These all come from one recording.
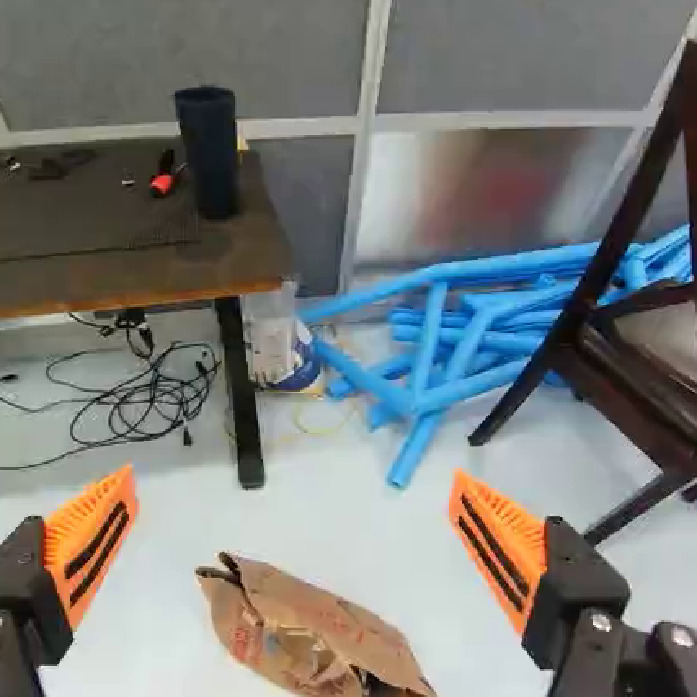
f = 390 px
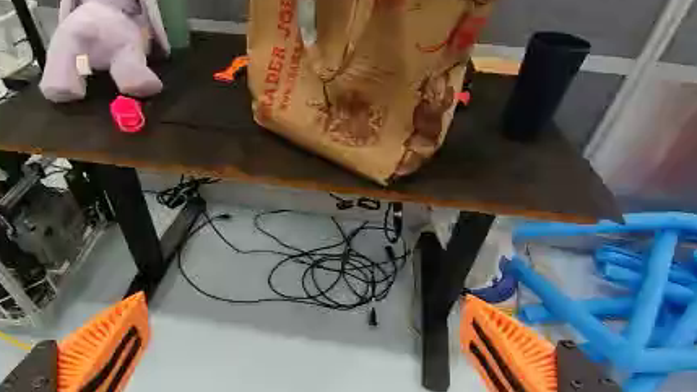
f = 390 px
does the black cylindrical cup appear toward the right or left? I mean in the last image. right
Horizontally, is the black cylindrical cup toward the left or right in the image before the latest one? left
